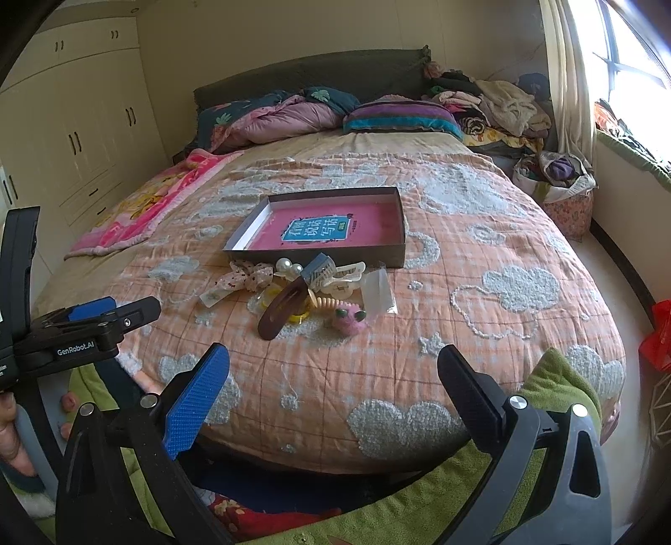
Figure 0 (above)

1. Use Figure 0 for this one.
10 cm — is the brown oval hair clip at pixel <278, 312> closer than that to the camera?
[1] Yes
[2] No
[2]
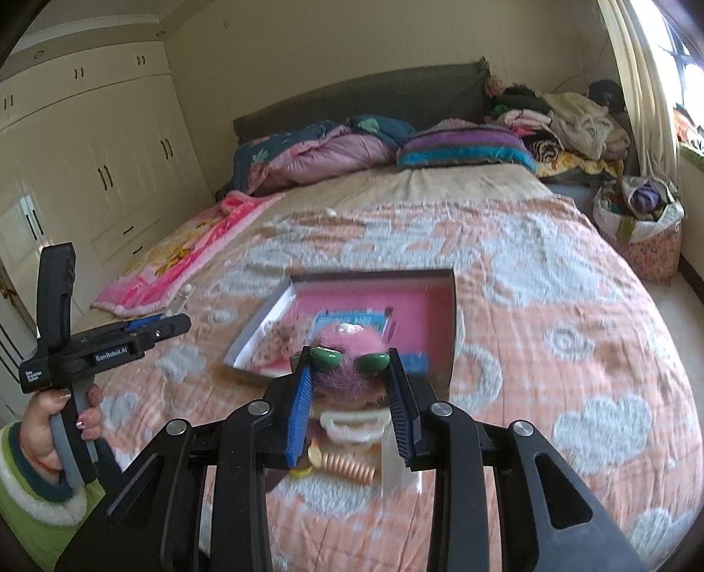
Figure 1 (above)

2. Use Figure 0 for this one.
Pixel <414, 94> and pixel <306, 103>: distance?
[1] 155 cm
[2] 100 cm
[2]
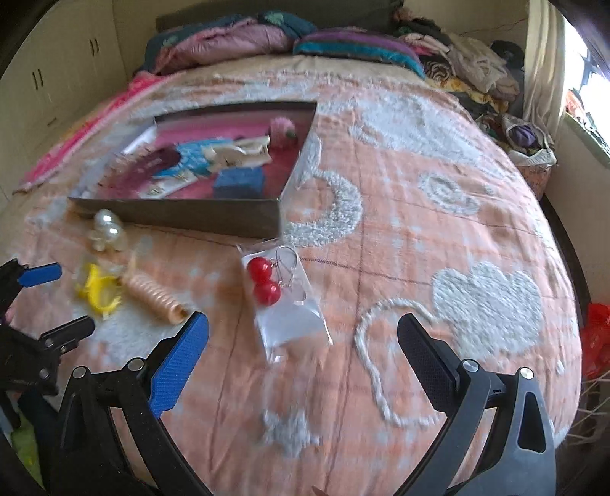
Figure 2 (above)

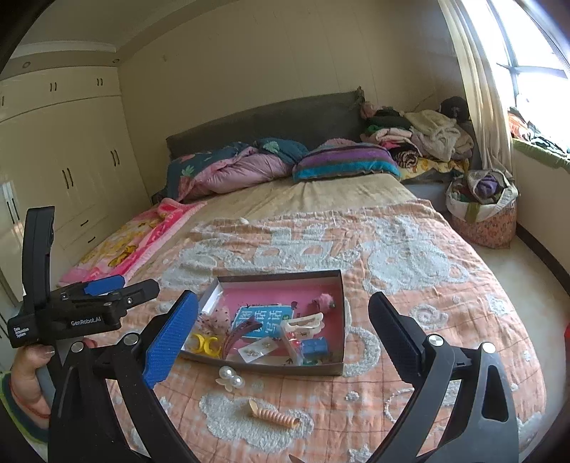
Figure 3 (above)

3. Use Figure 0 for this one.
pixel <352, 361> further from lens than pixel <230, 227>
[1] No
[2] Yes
[1]
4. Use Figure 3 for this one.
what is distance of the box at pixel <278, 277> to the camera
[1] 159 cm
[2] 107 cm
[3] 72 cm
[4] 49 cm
[4]
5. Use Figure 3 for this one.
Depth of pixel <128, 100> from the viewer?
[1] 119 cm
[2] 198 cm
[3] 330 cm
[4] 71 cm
[2]
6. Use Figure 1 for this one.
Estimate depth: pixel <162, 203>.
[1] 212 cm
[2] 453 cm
[1]
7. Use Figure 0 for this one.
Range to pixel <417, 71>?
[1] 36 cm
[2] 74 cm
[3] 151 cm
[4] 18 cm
[3]
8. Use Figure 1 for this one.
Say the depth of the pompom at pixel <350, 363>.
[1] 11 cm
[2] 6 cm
[1]
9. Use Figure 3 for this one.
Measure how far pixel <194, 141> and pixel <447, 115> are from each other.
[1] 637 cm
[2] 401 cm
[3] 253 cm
[3]
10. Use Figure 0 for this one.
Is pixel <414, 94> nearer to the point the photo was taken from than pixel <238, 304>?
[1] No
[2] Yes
[1]
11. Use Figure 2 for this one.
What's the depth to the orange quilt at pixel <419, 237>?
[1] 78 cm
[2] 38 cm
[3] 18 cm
[3]
